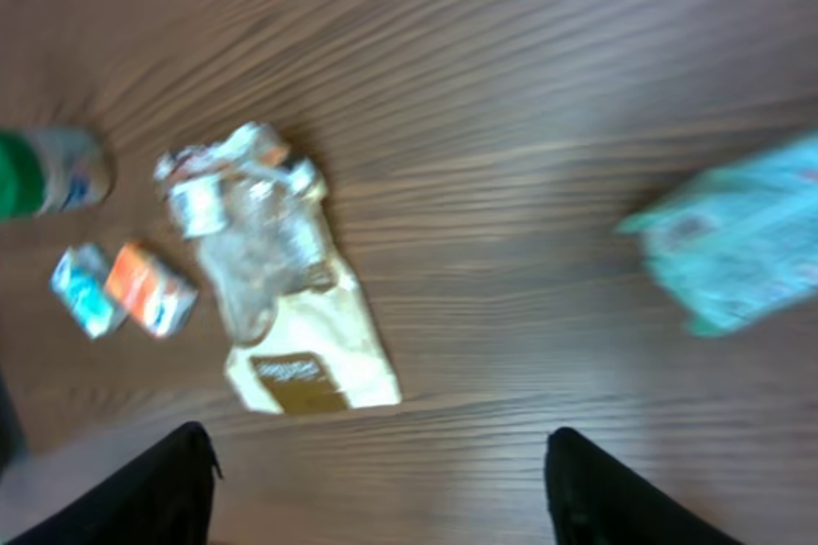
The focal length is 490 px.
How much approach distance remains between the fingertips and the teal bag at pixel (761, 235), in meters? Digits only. 0.149
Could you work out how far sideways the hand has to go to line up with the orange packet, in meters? 0.207 to the left
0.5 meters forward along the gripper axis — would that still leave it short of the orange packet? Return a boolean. False
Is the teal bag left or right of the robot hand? right
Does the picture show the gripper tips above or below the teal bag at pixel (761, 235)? Below
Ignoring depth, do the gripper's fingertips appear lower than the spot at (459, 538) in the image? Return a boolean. False
